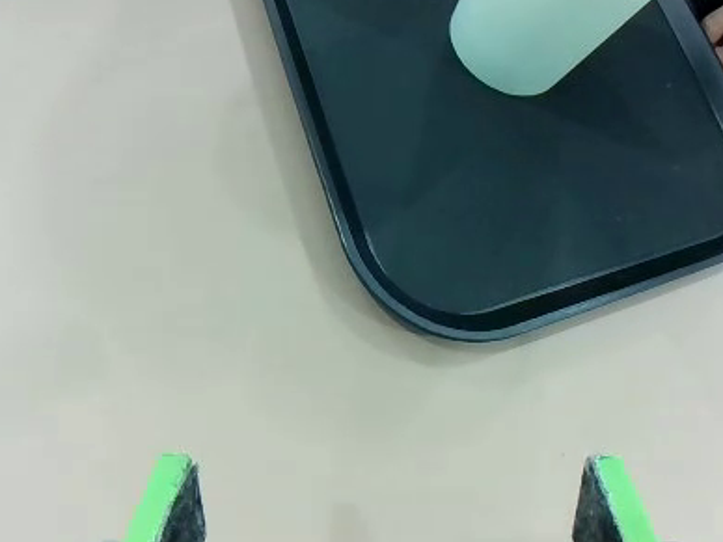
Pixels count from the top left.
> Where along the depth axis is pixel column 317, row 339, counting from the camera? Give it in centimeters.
28.1 centimeters
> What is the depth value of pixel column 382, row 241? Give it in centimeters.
29.5 centimeters
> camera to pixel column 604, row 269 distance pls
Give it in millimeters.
316 millimeters
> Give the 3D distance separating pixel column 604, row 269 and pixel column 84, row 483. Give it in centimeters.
25.6 centimeters
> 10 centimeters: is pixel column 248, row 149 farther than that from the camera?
yes
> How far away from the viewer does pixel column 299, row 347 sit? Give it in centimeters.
27.8 centimeters
